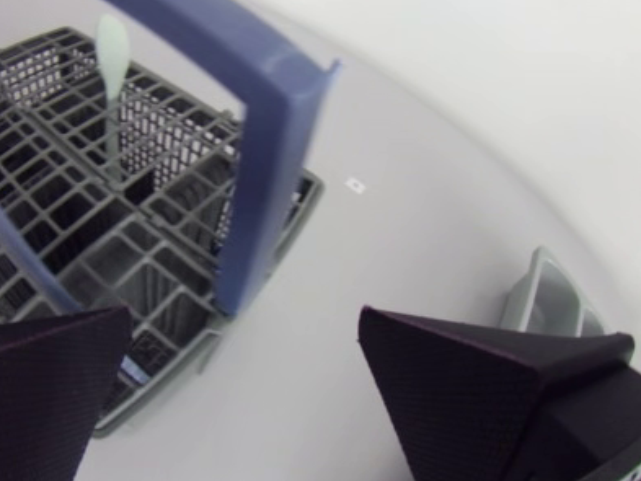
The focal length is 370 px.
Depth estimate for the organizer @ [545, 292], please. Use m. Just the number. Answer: 0.361
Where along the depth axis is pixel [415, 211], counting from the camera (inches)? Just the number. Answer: 15.1
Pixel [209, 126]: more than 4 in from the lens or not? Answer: yep
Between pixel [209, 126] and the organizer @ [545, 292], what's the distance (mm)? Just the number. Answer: 382
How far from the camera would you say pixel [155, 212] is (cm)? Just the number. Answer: 13.6
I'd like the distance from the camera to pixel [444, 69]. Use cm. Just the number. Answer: 50.4
